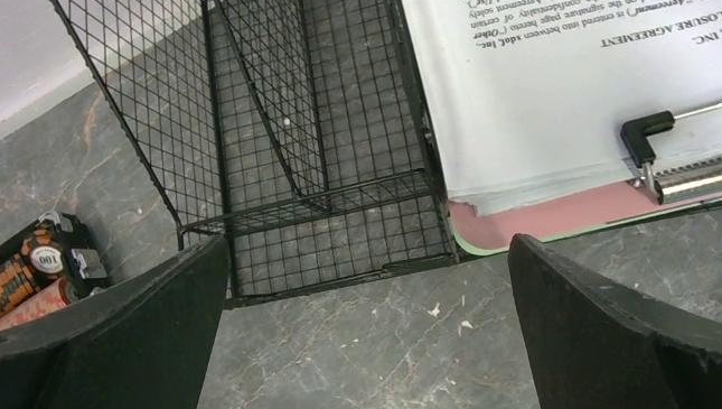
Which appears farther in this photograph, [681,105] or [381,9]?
[381,9]

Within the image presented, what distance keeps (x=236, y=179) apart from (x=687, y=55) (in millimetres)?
349

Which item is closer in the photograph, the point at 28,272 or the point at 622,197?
the point at 622,197

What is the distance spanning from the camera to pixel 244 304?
398mm

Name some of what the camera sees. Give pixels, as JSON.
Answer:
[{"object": "wire basket", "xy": [263, 119]}]

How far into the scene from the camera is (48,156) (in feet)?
1.57

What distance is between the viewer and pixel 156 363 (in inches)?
4.00

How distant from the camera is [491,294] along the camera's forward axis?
1.177ft

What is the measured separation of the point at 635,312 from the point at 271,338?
1.116 feet

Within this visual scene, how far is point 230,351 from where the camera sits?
0.40 m

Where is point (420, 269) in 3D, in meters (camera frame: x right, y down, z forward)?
(0.046, 0.050, 0.374)

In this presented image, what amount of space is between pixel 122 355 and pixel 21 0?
456mm

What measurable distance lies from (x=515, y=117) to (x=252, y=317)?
30.3 centimetres

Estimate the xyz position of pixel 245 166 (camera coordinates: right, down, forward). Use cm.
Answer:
(-10.1, -3.4, 42.7)

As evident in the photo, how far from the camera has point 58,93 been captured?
1.607 feet

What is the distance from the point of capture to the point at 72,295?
1.315ft

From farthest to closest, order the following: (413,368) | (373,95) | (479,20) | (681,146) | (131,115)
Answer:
(131,115) → (373,95) → (413,368) → (479,20) → (681,146)

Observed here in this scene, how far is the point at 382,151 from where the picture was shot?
1.311ft
